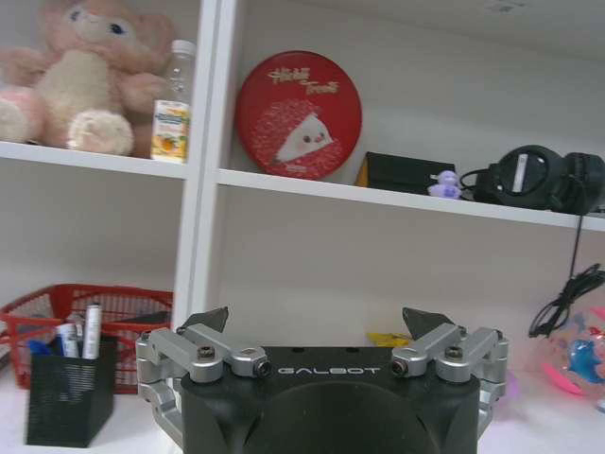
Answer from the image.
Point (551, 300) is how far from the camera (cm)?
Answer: Looks like 78.2 centimeters.
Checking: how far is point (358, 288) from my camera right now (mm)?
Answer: Approximately 727 millimeters.
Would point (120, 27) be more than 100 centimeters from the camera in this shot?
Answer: Nope.
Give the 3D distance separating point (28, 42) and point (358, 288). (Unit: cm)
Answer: Around 71.9 centimeters, point to point.
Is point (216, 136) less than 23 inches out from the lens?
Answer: Yep.
